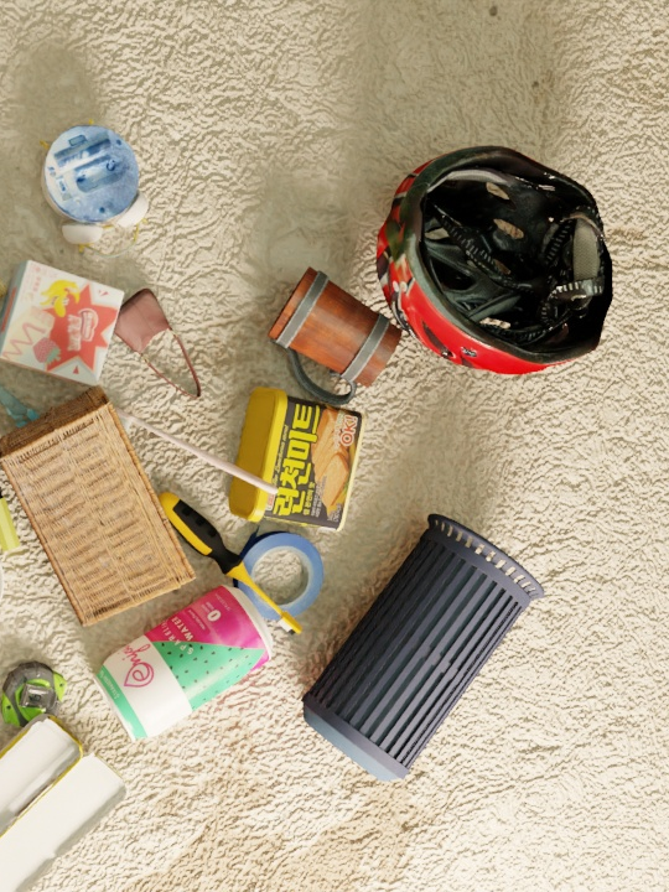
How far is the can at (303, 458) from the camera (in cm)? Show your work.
Endpoints: (282, 390), (255, 522)
Physical size: about 13.5 cm
Size in pixels = sqrt((282 - 255)^2 + (522 - 390)^2) = 135 px
Focal length: about 1140 px
Depth = focal length * physical size / size in pixels = 1140 * 13.5 / 135 = 114.0 cm
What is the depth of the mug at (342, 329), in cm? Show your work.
Endpoints: (281, 310), (375, 378)
Physical size: about 11.6 cm
Size in pixels = sqrt((375 - 281)^2 + (378 - 310)^2) = 116 px
Depth = focal length * physical size / size in pixels = 1140 * 11.6 / 116 = 114.0 cm
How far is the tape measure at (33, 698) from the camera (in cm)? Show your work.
Endpoints: (23, 661), (23, 727)
Physical size: about 6.3 cm
Size in pixels = 727 - 661 = 66 px
Depth = focal length * physical size / size in pixels = 1140 * 6.3 / 66 = 108.8 cm
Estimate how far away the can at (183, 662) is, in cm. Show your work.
Endpoints: (114, 708), (259, 615)
Physical size: about 16.9 cm
Size in pixels = sqrt((259 - 114)^2 + (708 - 615)^2) = 172 px
Depth = focal length * physical size / size in pixels = 1140 * 16.9 / 172 = 112.0 cm
